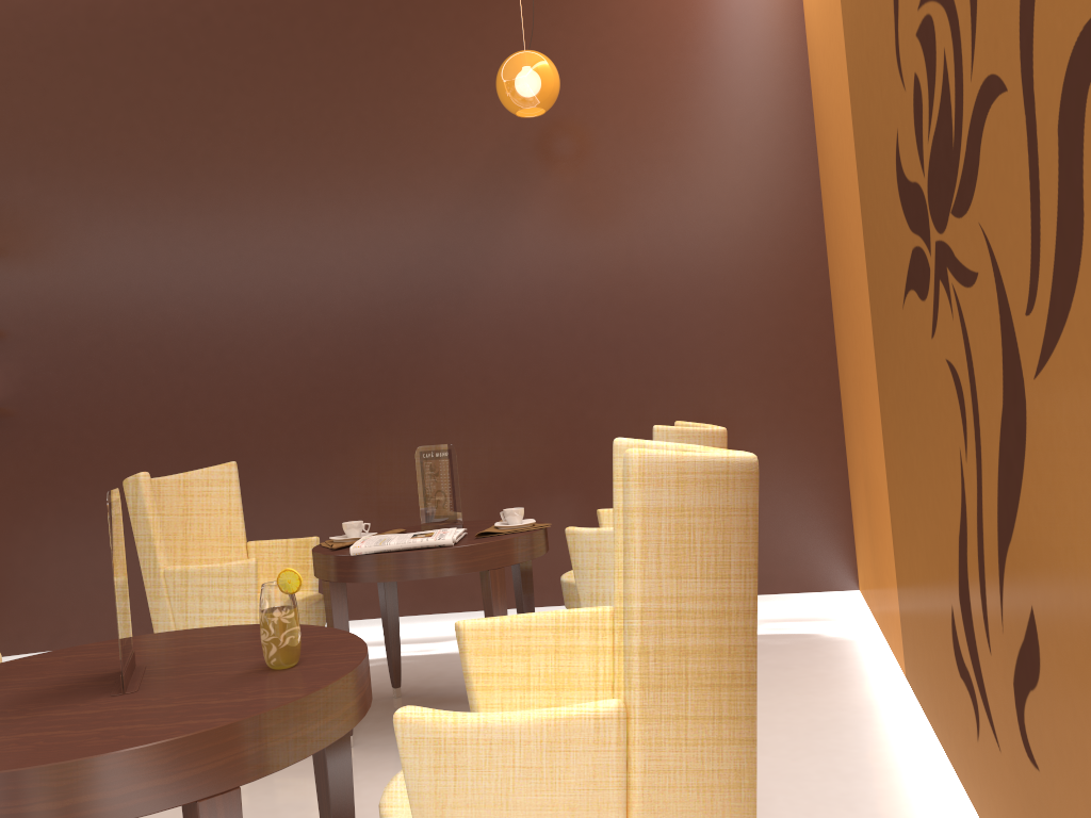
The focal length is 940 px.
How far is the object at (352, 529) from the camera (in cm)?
356.3
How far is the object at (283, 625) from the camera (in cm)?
164.9
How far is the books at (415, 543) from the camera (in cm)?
328.4
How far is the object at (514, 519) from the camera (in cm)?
349.7
